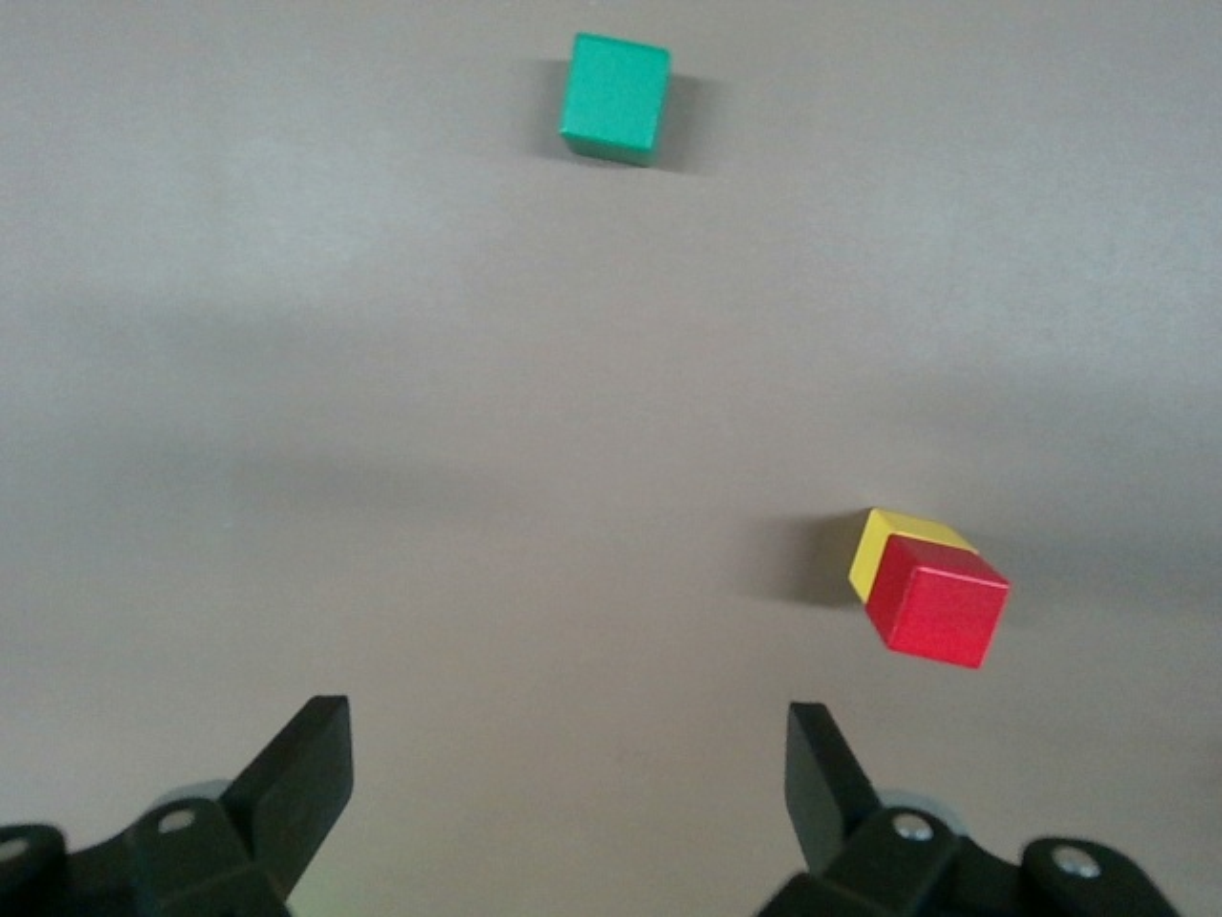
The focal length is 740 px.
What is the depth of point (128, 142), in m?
0.446
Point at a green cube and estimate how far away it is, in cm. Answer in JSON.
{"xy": [617, 77], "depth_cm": 37.1}
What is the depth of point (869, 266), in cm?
42.9
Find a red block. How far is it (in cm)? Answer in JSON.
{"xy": [936, 602], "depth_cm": 36.9}
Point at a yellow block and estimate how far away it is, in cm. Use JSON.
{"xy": [884, 524], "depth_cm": 43.3}
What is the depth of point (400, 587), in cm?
49.9
